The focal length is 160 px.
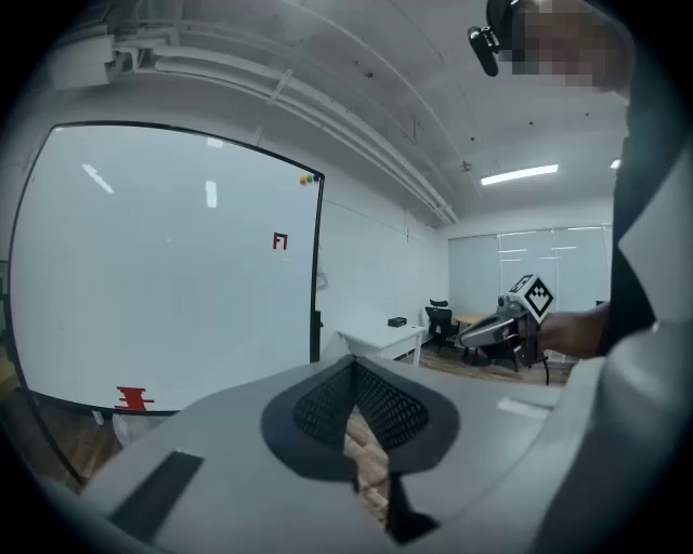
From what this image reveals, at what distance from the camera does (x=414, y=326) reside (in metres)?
1.984

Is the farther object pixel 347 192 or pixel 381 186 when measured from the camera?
pixel 381 186

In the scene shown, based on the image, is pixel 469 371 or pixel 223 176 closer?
pixel 223 176

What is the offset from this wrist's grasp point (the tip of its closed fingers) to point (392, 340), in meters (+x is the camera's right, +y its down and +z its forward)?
(0.422, 0.569, 1.383)

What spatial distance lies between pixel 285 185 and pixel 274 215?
132 mm

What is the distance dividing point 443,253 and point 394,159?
8.250ft

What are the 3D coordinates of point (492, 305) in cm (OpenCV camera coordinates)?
(283.0, 58.4, 258.3)

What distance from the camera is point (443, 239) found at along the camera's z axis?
3465 millimetres

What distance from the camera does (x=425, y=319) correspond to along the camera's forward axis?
307.8 cm

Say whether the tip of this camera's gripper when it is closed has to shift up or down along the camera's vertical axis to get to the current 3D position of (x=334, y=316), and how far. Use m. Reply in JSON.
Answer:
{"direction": "down", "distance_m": 0.396}

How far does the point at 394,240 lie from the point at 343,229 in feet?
3.336

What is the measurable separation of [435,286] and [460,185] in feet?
7.589

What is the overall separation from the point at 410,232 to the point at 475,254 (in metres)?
1.557

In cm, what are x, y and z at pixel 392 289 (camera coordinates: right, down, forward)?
(68.1, 20.6, 244.9)

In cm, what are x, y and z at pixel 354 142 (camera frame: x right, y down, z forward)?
(7.4, -149.0, 152.2)

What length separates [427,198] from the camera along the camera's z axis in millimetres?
2501

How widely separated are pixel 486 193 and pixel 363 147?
9.666ft

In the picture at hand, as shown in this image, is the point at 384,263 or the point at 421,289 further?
the point at 421,289

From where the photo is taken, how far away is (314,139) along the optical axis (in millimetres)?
1673

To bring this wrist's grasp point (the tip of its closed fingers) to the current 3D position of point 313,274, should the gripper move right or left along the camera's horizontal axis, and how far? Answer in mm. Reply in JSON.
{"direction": "left", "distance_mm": 141}

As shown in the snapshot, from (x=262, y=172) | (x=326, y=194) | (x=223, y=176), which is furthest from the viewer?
(x=326, y=194)

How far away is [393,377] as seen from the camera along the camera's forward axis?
2.92 inches

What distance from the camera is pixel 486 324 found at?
0.267 m

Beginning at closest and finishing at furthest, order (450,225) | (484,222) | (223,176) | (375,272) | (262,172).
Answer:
(223,176)
(262,172)
(375,272)
(484,222)
(450,225)

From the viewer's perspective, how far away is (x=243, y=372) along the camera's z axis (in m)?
0.433

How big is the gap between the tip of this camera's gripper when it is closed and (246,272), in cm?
48.4

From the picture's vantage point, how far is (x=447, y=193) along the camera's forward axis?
9.904ft
